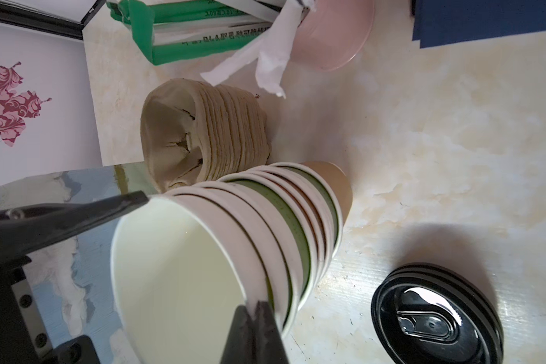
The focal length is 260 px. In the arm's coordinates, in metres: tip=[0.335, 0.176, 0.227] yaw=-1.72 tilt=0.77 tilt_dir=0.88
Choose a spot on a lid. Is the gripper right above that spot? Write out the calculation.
Lid: pixel (436, 322)
Going straight down, the gripper lands at: (288, 294)
Gap right in the picture ≈ 0.041 m
Gap up in the picture ≈ -0.083 m
Picture right, in the arm's axes = (cos(yaw), sin(yaw)) = (cos(-1.72), sin(-1.72)) = (-0.149, -0.989)
Picture up, in the arm's axes = (-sin(yaw), cos(yaw)) = (0.989, -0.149)
Move = gap right · picture right + gap up · picture up = 0.041 · (-0.149, -0.989) + (-0.083) · (0.989, -0.149) = (-0.088, -0.028) m
New position = tip + move = (0.335, 0.176) + (-0.088, -0.028) = (0.247, 0.148) m
Distance to move = √((-0.088)² + (-0.028)²) = 0.092 m
Lined up (within 0.02 m)? 0.092 ≥ 0.02, so no
